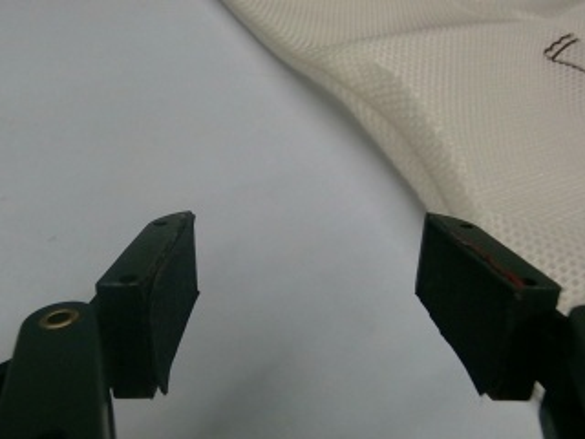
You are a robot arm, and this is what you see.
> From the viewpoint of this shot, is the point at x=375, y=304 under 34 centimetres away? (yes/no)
yes
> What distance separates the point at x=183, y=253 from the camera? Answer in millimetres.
roughly 88 millimetres
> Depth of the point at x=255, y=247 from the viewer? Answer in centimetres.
roughly 15.9 centimetres
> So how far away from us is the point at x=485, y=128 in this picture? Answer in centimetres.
roughly 21.5 centimetres
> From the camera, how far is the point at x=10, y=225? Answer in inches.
roughly 5.7 inches
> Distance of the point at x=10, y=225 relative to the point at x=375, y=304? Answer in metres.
roughly 0.144 metres
